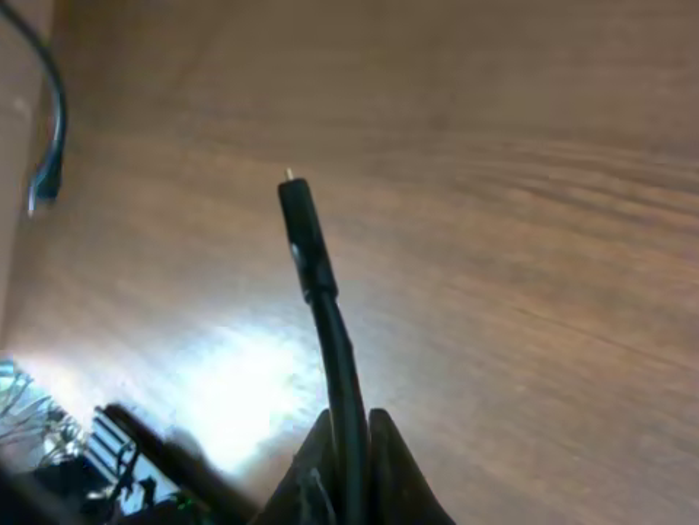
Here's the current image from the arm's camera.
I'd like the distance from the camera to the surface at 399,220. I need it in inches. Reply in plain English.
Somewhere near 13.8 inches.

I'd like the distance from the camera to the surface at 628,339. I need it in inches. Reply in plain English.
Somewhere near 10.2 inches.

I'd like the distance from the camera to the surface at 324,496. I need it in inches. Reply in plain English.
Somewhere near 2.4 inches.

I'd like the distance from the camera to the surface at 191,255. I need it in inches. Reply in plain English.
Somewhere near 19.3 inches.

